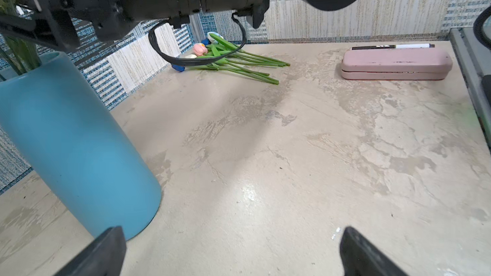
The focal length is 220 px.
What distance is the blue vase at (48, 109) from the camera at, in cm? 19.9 cm
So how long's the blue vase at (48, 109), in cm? 20.9 cm
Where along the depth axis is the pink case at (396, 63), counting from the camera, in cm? 40.5 cm
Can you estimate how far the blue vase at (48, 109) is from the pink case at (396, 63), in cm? 51.4 cm
